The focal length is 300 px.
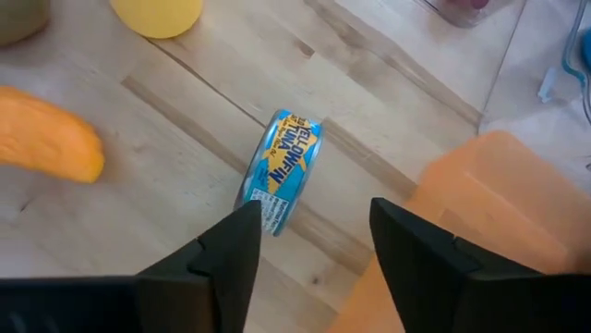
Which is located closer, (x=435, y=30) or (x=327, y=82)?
(x=327, y=82)

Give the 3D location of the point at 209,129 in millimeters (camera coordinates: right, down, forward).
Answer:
(-72, -28, 254)

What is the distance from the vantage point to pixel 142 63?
25.4 centimetres

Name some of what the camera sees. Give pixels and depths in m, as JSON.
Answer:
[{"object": "blue tuna can", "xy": [281, 171], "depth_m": 0.173}]

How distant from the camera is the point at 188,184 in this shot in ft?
0.806

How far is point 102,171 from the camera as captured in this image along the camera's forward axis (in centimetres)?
23.7

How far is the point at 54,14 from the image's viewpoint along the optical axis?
9.77 inches

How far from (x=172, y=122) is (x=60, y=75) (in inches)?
3.81

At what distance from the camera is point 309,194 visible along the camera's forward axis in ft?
0.850

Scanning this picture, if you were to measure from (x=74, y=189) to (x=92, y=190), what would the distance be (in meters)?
0.013

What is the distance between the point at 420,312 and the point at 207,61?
25.0 cm

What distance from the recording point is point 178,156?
24.7 centimetres

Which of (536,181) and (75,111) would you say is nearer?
(75,111)

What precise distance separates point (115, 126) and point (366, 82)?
22.1 centimetres

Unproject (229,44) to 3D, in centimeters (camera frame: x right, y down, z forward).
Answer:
(-5.8, -10.6, 26.7)

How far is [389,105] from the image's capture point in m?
0.281

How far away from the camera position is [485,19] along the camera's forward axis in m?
0.310

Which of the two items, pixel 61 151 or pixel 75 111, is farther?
pixel 75 111
